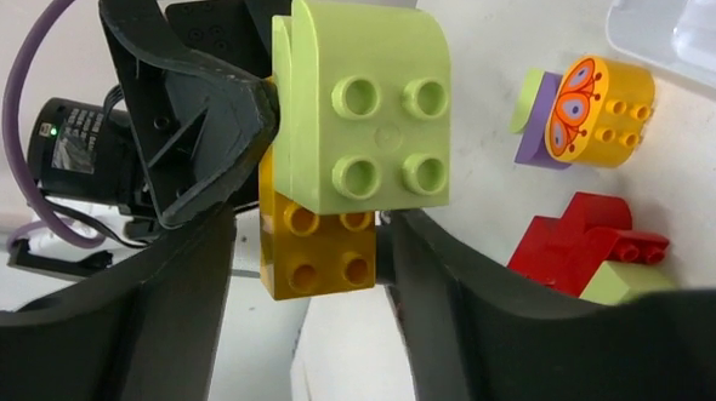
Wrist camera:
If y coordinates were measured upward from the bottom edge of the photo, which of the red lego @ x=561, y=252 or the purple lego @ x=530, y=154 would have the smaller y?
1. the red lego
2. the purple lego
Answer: 1.
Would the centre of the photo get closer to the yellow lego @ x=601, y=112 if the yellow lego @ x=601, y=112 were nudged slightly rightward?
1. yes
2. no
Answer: 2.
